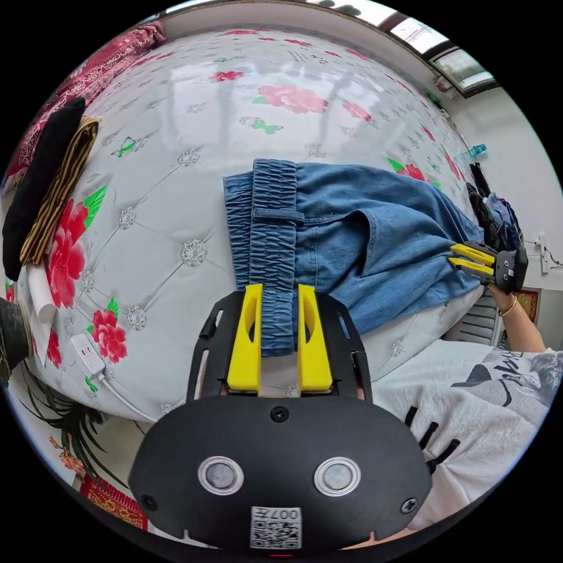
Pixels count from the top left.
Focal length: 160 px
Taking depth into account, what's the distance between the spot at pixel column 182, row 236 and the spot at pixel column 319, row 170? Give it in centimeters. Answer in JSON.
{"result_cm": 18.7}
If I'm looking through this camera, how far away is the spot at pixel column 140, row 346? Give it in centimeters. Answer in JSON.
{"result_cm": 14.1}
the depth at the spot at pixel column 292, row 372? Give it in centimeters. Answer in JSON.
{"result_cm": 17.8}
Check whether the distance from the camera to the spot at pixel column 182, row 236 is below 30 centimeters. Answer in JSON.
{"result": true}
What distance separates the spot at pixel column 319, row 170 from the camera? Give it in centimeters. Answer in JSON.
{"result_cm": 18.2}
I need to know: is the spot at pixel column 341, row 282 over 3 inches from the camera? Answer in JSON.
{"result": true}
